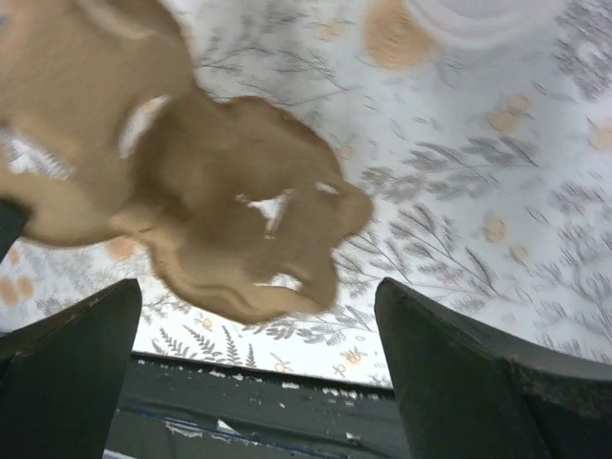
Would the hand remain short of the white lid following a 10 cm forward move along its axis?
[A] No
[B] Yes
B

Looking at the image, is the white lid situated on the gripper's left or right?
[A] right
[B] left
A

